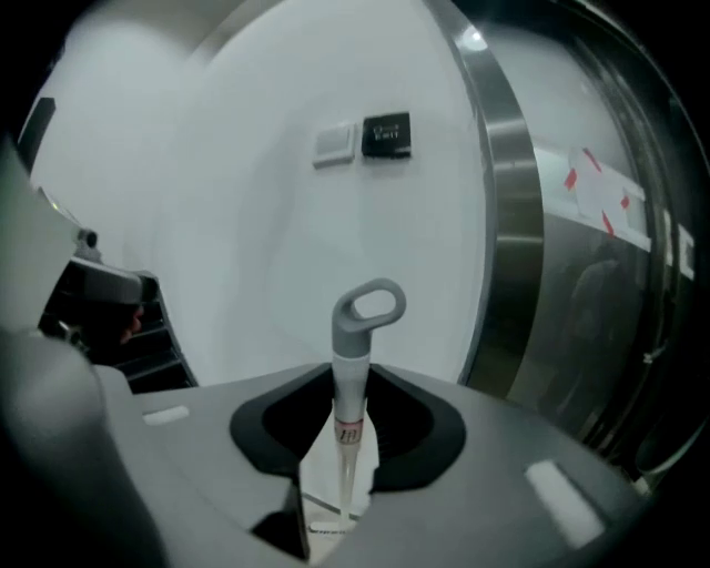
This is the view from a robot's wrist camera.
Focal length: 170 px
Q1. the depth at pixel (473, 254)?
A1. 21.4 cm.

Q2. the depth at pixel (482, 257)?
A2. 20.9 cm.

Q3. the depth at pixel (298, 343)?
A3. 34.5 cm.

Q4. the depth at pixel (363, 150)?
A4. 24.7 cm.

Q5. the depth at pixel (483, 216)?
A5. 20.2 cm.

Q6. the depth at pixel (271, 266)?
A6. 35.7 cm.

